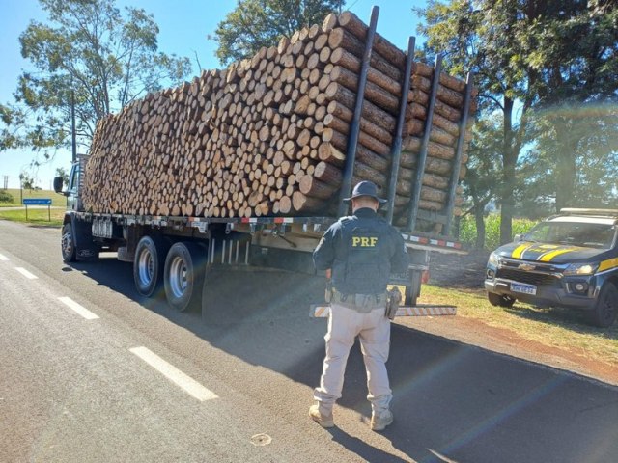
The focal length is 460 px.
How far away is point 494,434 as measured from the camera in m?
3.38

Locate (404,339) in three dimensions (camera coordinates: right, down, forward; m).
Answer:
(1.21, 1.37, 5.87)

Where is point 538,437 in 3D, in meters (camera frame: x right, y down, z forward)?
(1.68, 1.51, 3.37)

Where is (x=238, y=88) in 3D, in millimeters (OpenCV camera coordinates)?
(-903, -1824, 5848)

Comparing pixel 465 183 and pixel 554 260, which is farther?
pixel 465 183

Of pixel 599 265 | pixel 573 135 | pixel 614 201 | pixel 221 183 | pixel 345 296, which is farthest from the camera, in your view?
pixel 614 201

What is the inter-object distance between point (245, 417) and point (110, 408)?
103 centimetres

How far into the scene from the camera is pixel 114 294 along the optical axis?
7625 mm

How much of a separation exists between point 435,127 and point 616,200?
44.4 ft

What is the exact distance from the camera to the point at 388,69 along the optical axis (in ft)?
16.3

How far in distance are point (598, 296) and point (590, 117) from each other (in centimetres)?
625

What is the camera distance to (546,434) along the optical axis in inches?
135

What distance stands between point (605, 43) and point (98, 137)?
12.2 m

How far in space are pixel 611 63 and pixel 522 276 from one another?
661 centimetres

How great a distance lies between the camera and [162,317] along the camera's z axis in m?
6.21

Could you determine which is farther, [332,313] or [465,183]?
[465,183]

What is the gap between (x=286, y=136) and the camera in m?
4.91

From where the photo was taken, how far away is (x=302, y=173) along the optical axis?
468 cm

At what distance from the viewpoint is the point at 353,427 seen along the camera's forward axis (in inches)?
132

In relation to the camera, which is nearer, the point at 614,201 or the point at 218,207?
the point at 218,207

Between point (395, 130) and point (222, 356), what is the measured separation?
304 centimetres

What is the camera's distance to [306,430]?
128 inches

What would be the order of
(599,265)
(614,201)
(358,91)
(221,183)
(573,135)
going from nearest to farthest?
(358,91) → (221,183) → (599,265) → (573,135) → (614,201)
